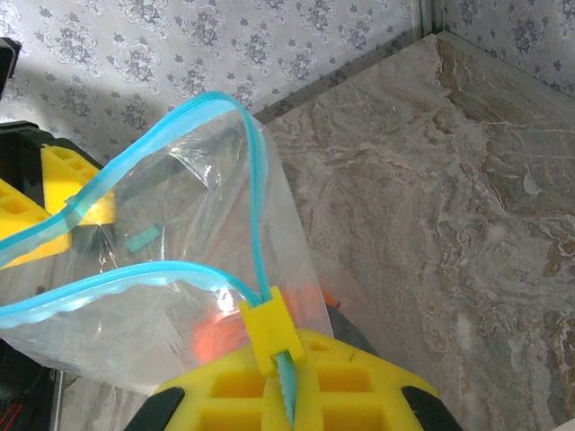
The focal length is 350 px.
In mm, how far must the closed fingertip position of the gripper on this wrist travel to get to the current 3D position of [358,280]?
298

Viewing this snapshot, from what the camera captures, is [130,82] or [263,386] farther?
[130,82]

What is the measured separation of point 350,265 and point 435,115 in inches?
9.80

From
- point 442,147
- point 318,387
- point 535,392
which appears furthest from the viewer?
point 442,147

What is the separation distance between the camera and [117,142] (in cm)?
60.6

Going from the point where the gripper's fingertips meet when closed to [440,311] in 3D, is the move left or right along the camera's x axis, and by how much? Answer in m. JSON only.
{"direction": "right", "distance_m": 0.144}

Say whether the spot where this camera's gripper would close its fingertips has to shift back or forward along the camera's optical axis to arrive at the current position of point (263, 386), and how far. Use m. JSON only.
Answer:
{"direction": "back", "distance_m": 0.023}

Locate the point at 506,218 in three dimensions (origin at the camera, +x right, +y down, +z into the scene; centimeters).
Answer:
(22.6, 0.3, 36.1)

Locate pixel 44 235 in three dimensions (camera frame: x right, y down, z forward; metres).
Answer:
(-0.122, 0.010, 0.174)

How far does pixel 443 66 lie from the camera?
0.530m

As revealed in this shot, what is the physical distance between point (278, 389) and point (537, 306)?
1.089 ft

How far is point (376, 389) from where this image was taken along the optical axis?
63 millimetres

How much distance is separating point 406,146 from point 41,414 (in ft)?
1.848

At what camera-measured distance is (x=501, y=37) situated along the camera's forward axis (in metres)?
0.498

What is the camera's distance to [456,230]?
14.69 inches

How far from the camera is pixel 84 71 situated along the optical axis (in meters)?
0.513

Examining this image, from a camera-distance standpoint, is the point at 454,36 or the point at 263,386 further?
the point at 454,36

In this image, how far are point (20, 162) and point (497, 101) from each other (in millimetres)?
515

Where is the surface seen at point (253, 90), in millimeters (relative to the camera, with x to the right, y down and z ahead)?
(-62, -223, 621)

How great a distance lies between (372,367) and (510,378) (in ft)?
0.946

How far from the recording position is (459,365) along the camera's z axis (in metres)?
0.302

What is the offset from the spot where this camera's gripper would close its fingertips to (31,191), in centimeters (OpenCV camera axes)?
(-17.6, -5.2, 14.3)

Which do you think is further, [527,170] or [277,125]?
[277,125]

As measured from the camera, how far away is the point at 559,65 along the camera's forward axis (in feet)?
1.414

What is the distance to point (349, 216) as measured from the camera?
1.422ft

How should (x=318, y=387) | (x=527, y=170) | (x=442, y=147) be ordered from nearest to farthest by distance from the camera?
(x=318, y=387) < (x=527, y=170) < (x=442, y=147)

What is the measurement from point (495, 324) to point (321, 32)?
20.05 inches
